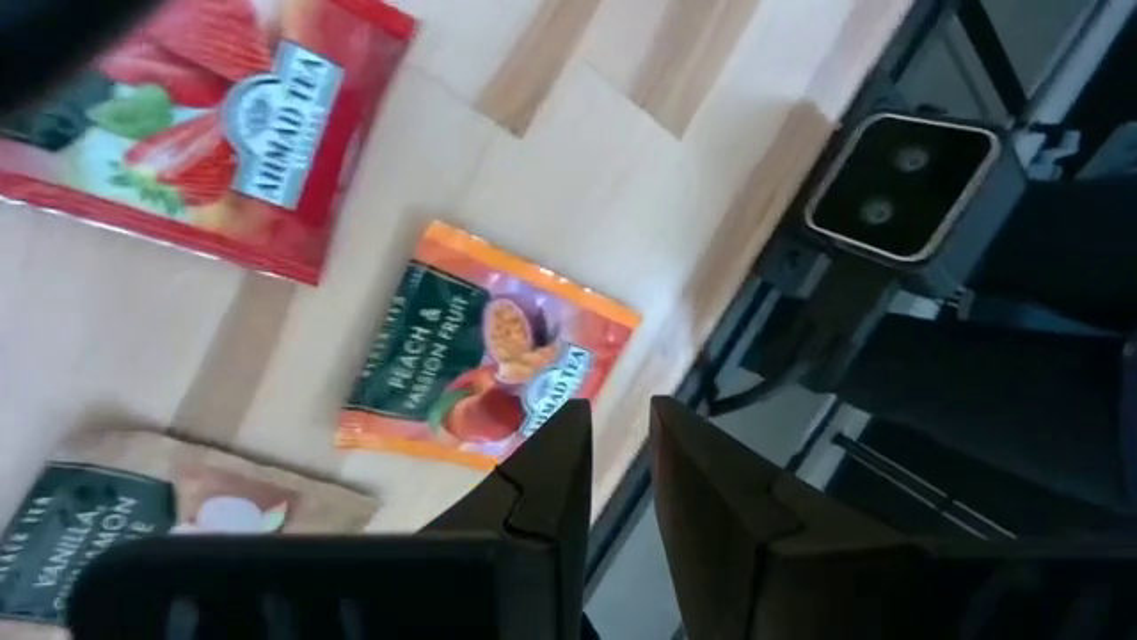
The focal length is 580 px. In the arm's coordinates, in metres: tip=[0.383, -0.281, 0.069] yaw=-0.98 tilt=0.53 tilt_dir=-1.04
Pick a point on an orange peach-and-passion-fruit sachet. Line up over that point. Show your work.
Orange peach-and-passion-fruit sachet: pixel (487, 344)
Where the gripper would land: (491, 320)
Error right in the picture ≈ -0.002 m
Error up in the picture ≈ -0.006 m
Picture right, in the arm's axes = (cos(yaw), sin(yaw)) = (cos(-0.98), sin(-0.98)) = (0.557, -0.830)
Picture up, in the arm's axes = (-sin(yaw), cos(yaw)) = (0.830, 0.557)
Move = error right × picture right + error up × picture up = -0.002 × (0.557, -0.830) + (-0.006) × (0.830, 0.557) = (-0.006, -0.002) m
Target = tip + move = (0.383, -0.281) + (-0.006, -0.002) = (0.377, -0.283) m
Length of the move = √((-0.006)² + (-0.002)²) = 0.006 m
Already lined up (within 0.02 m)? 0.006 < 0.02, so yes
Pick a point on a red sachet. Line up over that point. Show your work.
Red sachet: pixel (212, 123)
Where the gripper would land: (491, 320)
Error right in the picture ≈ -0.058 m
Error up in the picture ≈ 0.054 m
Picture right, in the arm's axes = (cos(yaw), sin(yaw)) = (cos(-0.98), sin(-0.98)) = (0.557, -0.830)
Picture up, in the arm's axes = (-sin(yaw), cos(yaw)) = (0.830, 0.557)
Move = error right × picture right + error up × picture up = -0.058 × (0.557, -0.830) + 0.054 × (0.830, 0.557) = (0.013, 0.078) m
Target = tip + move = (0.383, -0.281) + (0.013, 0.078) = (0.396, -0.203) m
Length of the move = √(0.013² + 0.078²) = 0.079 m
Already lined up (within 0.02 m)? 0.079 ≥ 0.02, so no
